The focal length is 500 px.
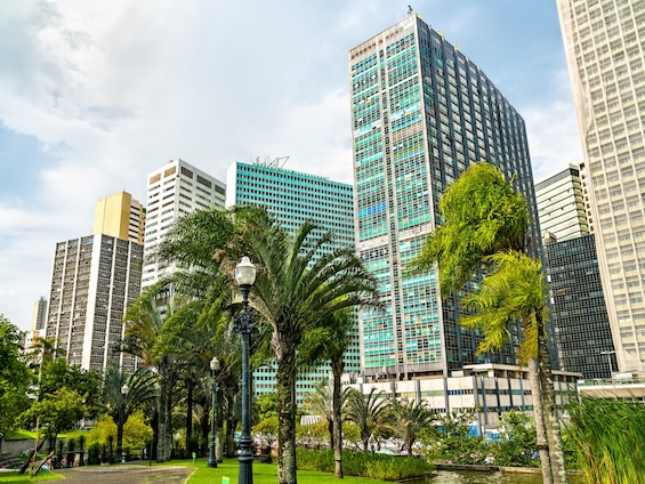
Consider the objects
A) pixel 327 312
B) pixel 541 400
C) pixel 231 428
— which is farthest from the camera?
pixel 231 428

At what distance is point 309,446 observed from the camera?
44.1 m

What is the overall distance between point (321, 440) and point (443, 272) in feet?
106

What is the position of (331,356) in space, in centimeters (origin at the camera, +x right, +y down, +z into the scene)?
(50, 622, 2698)

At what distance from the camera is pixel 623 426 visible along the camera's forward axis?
444 inches

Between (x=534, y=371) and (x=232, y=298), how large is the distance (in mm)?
11592

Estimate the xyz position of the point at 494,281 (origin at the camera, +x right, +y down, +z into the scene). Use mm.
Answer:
(5011, 1150, 14433)

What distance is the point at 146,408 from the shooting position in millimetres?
48518

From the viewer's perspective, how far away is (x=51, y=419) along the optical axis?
111 feet

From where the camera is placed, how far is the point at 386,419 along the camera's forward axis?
125ft

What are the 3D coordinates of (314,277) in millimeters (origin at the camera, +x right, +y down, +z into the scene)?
(-309, 1401, 19332)

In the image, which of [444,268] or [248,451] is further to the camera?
[444,268]

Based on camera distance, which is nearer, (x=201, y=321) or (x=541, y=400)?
(x=541, y=400)

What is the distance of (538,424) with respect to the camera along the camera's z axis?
53.8ft

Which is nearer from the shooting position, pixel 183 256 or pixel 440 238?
pixel 440 238

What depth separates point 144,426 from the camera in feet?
134

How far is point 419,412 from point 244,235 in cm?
2482

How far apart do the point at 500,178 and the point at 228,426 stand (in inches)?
1153

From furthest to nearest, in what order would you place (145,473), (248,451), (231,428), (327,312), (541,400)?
(231,428) > (145,473) > (327,312) > (541,400) > (248,451)

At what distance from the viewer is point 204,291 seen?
2442 centimetres

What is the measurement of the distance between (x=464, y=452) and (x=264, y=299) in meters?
22.5

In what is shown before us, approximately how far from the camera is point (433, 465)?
3082cm

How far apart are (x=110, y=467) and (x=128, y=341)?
8059 millimetres
